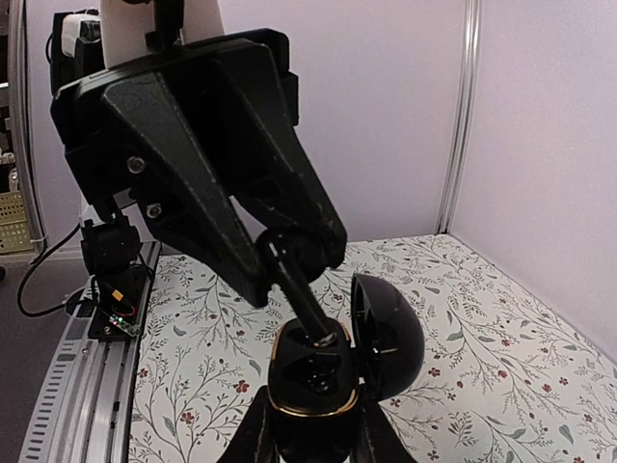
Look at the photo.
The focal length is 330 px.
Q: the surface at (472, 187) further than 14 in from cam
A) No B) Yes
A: B)
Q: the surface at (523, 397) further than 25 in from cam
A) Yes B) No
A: B)
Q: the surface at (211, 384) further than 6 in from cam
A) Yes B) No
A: A)
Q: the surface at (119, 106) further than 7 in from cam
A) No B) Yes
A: A)
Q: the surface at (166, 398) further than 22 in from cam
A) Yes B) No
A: B)
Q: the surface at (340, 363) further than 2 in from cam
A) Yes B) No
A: A)
